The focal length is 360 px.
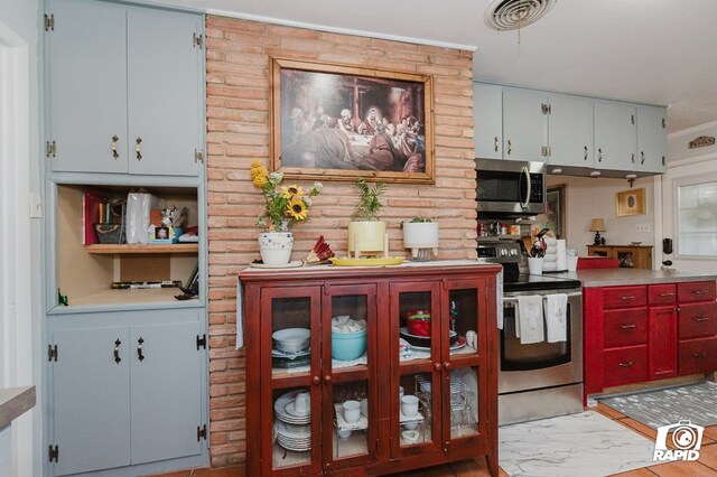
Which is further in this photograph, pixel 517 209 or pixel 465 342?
pixel 517 209

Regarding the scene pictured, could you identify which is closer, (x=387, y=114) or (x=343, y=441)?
(x=343, y=441)

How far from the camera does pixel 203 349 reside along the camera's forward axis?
2029mm

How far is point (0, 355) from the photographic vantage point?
165 cm

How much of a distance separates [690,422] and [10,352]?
399cm

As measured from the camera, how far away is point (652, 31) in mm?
2275

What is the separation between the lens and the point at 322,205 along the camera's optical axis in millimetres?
2213

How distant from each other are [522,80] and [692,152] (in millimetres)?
2954

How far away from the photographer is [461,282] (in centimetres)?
191

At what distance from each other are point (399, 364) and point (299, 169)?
48.0 inches

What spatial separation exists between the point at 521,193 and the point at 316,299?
6.79ft

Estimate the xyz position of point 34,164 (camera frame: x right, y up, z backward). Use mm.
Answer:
(-1602, 368, -1794)

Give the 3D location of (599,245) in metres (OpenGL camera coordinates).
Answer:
(3.74, -0.11, -5.62)

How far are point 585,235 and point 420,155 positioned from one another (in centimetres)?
486

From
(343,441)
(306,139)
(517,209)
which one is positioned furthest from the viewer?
(517,209)

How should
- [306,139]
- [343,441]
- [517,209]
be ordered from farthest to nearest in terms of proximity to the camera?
[517,209] → [306,139] → [343,441]

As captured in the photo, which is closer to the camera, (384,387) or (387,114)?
(384,387)

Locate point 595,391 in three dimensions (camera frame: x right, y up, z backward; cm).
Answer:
(178, -115, -272)

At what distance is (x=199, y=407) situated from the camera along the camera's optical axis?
202cm

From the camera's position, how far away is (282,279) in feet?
5.54

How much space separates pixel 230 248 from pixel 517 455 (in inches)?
81.3

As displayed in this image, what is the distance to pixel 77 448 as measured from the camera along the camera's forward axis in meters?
1.86

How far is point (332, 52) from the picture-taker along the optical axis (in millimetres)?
2234
